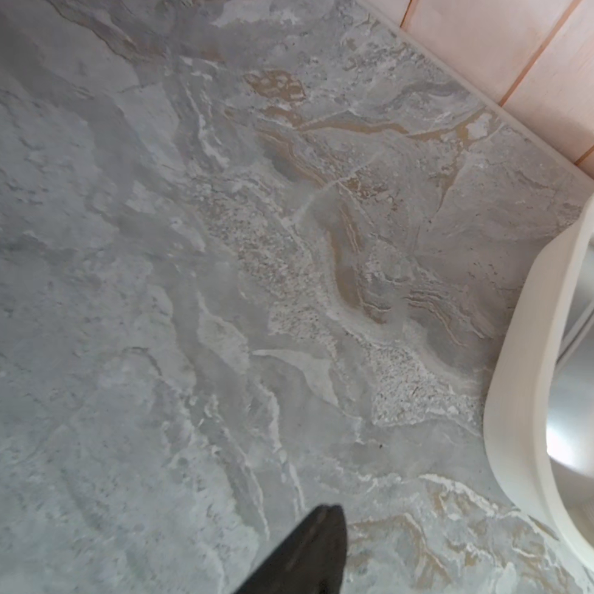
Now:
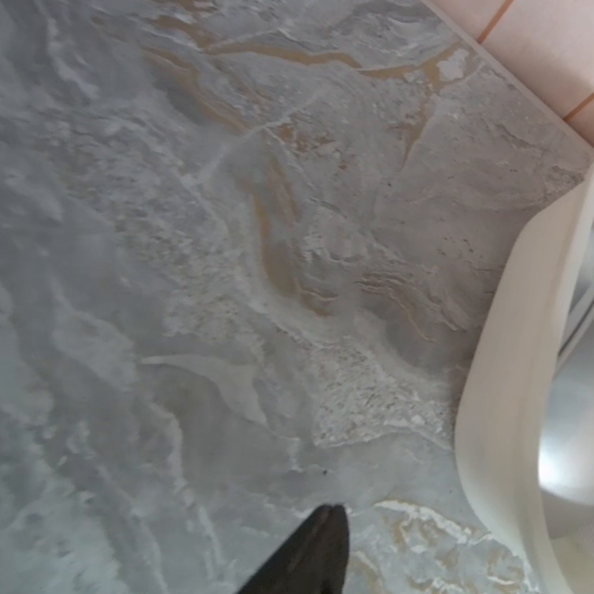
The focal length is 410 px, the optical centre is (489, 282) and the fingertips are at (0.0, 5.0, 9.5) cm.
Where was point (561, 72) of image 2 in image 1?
[569, 126]
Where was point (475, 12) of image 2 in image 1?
[497, 83]
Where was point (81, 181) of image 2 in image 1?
[217, 224]
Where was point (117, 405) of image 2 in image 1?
[237, 384]
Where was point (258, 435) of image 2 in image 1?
[332, 413]
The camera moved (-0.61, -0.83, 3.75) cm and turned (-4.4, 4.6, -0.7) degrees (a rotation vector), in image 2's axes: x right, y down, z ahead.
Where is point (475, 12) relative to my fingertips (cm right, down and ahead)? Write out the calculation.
In image 1: (497, 83)
Lens distortion: small
Without the rotation = (497, 83) rotated by (4.4, -4.6, 0.7) degrees = (466, 42)
Parallax in y = 42 - 12 = 30 px
Pixels from centre = 42 - 282 = -240 px
Depth = (focal length * move down - pixels from centre * move ahead) / parallax = (410 * (-0.83) - (-240) * 3.75) / 30 = (-340.3 - (-900)) / 30 = 559.7 / 30 = 18.7 cm
Right of the camera ≈ -0.6 cm
Down from the camera ≈ -11.6 cm
From the fingertips = (right, down, depth) - fingertips = (-0.6, -11.6, 18.7) - (0.0, 5.0, 9.5) = (-0.6, -16.6, 9.2) cm
If I closed now, would that point be between the fingertips? no
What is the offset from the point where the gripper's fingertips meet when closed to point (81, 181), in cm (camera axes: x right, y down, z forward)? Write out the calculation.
In image 1: (217, 224)
Lens distortion: small
Without the rotation = (217, 224) rotated by (4.4, -4.6, 0.7) degrees = (163, 183)
Parallax in x = 163 - 81 = 82 px
Pixels from centre = 163 - 489 = -326 px
Depth = (focal length * move right - pixels from centre * move ahead) / parallax = (410 * (-0.61) - (-326) * 3.75) / 82 = (-250.1 - (-1222.5)) / 82 = 972.4 / 82 = 11.9 cm
Right of the camera = (x - centre x) * depth / focal length = (81 - 489) * 11.9 / 410 = -11.8 cm
Down from the camera = (y - centre y) * depth / focal length = (181 - 282) * 11.9 / 410 = -2.9 cm
From the fingertips = (right, down, depth) - fingertips = (-11.8, -2.9, 11.9) - (0.0, 5.0, 9.5) = (-11.8, -7.9, 2.4) cm
If I closed now, would that point be between the fingertips? no
